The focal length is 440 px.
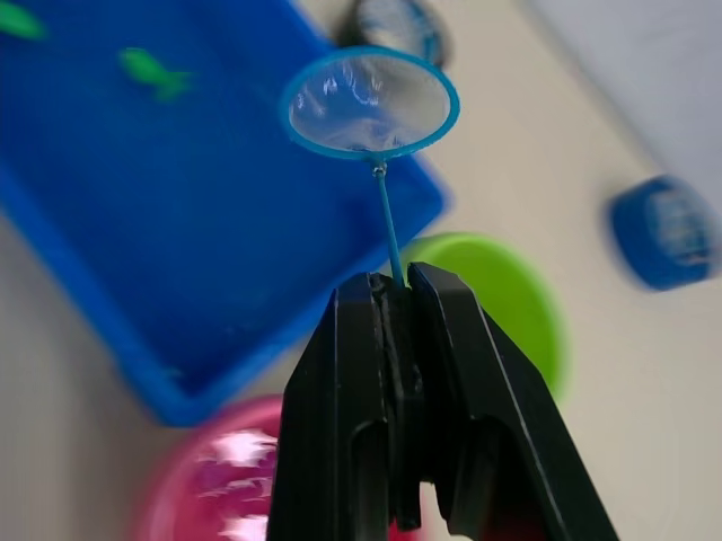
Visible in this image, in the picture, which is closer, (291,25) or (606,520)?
(606,520)

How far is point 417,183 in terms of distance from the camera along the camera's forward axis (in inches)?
12.14

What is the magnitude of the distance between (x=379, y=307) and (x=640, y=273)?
53.9 cm

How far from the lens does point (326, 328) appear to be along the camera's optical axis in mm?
70

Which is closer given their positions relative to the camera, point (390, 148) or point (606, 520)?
point (606, 520)

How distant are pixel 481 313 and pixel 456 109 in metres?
0.142

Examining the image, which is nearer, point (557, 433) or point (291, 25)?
point (557, 433)

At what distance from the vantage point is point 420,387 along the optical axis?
6.4 centimetres

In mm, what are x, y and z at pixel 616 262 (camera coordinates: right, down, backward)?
(296, -6, -512)

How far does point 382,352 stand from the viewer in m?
0.066

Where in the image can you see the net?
(369, 102)

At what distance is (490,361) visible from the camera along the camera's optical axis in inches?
2.44

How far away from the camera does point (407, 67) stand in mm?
194

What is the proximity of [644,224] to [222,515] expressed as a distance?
19.53 inches

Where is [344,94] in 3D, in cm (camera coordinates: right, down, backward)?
(-0.8, -7.5, -19.0)

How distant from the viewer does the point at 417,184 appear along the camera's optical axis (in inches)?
12.14

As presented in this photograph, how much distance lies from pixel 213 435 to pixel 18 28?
0.268 metres

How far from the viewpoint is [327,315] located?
72 mm
